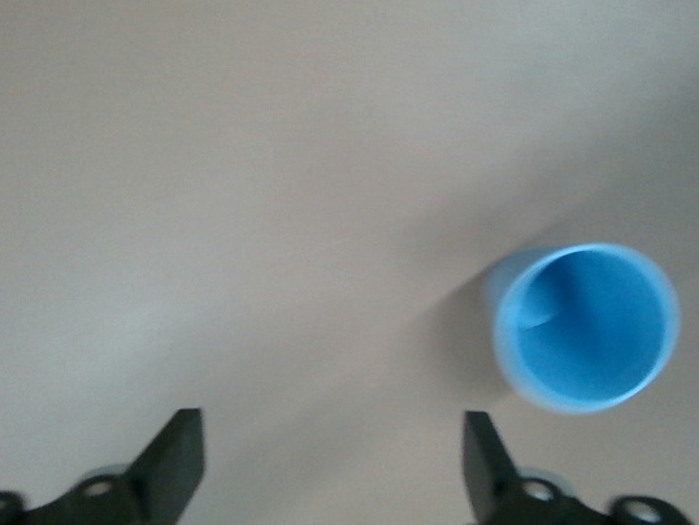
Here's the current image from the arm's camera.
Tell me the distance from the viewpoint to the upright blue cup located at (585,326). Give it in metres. About 0.315 metres.
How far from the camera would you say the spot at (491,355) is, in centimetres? About 35.0 centimetres.
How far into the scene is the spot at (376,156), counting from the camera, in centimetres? About 33.7 centimetres.
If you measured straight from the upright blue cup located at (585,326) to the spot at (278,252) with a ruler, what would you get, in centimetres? About 20.7 centimetres.
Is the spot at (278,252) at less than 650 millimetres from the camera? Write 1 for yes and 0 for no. 1
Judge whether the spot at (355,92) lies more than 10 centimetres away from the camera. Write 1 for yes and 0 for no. 1
